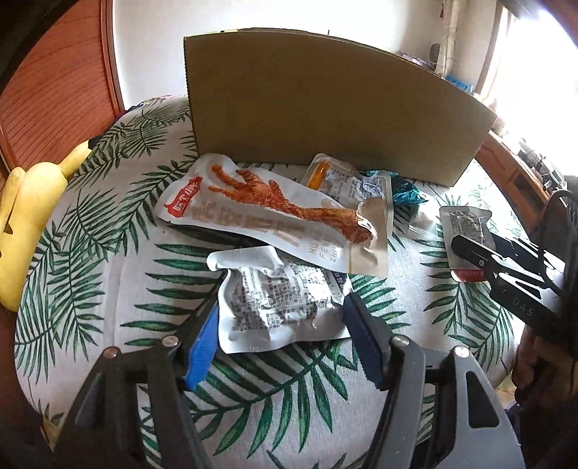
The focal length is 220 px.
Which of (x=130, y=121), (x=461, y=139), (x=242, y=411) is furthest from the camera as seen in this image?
(x=130, y=121)

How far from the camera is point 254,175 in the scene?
6.45 inches

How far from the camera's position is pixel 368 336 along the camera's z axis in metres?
0.080

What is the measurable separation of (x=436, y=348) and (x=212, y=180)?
0.208 meters

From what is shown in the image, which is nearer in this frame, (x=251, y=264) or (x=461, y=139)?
(x=251, y=264)

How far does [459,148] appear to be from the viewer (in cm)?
17.1

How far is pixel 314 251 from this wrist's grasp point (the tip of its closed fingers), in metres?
0.032

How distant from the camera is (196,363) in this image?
2.66 inches

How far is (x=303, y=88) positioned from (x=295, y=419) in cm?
21.1

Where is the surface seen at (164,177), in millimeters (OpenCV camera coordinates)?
(-113, -57, 177)

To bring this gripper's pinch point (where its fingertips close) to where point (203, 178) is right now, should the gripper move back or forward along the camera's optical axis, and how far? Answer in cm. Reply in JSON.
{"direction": "forward", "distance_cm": 3.4}

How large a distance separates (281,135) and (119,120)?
0.311 metres

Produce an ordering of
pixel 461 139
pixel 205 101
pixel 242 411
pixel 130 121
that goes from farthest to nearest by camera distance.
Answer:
pixel 130 121, pixel 461 139, pixel 205 101, pixel 242 411

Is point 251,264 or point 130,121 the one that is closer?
point 251,264

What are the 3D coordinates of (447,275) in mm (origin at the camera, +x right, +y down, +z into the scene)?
(135, 31, 150)

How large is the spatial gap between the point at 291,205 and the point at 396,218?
3.79 inches

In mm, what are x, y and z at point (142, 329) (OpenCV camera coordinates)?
(-86, 54, 104)

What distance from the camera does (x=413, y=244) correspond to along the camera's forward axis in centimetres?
16.4

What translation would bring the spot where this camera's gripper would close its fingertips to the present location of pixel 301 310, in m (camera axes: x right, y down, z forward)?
(0.008, 0.002, -0.020)

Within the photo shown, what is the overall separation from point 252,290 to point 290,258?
0.104ft

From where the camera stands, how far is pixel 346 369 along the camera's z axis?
10.6 centimetres

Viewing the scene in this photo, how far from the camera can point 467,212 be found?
173 mm

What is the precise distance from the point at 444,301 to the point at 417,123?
154 mm

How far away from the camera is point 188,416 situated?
0.044m

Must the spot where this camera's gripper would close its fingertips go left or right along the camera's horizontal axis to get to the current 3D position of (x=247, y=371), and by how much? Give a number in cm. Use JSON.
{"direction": "left", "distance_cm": 2.1}

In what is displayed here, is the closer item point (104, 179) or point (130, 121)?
point (104, 179)

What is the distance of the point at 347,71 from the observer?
4.78 inches
